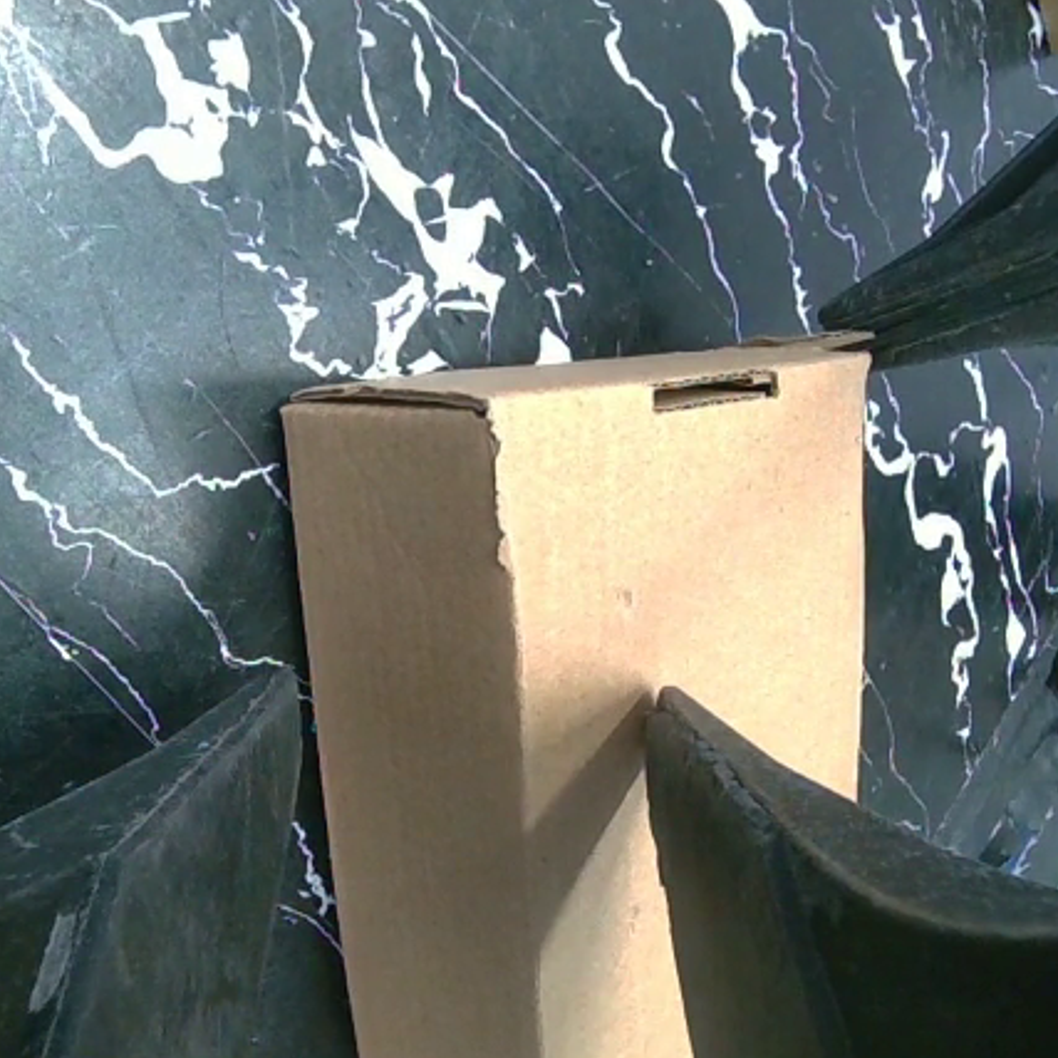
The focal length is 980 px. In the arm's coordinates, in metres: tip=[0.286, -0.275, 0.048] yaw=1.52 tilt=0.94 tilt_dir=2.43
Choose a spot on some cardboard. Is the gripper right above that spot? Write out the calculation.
Cardboard: at (548, 543)
Going straight down, the gripper lands at: (465, 709)
Gap right in the picture ≈ -0.001 m
Gap up in the picture ≈ 0.028 m
Picture right, in the arm's axes = (cos(yaw), sin(yaw)) = (cos(1.52), sin(1.52)) = (0.051, 0.999)
Picture up, in the arm's axes = (-sin(yaw), cos(yaw)) = (-0.999, 0.051)
Move = gap right × picture right + gap up × picture up = -0.001 × (0.051, 0.999) + 0.028 × (-0.999, 0.051) = (-0.028, 0.000) m
Target = tip + move = (0.286, -0.275) + (-0.028, 0.000) = (0.258, -0.275) m
Length of the move = √((-0.028)² + 0.000²) = 0.028 m
Lined up (within 0.02 m)? 0.028 ≥ 0.02, so no
